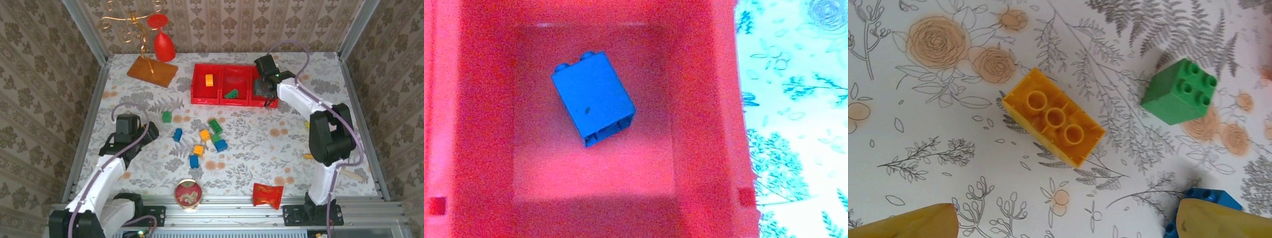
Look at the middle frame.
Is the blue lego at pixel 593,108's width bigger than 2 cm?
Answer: yes
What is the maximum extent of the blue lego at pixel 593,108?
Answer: 4.7 cm
